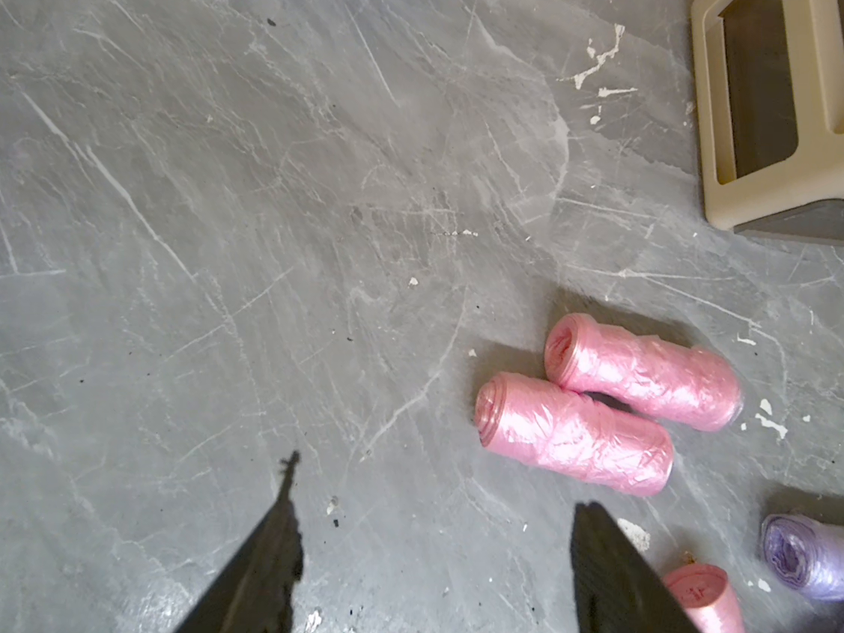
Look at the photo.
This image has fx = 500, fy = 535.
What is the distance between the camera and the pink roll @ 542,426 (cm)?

24.8 centimeters

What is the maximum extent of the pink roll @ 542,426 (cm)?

10.4 centimeters

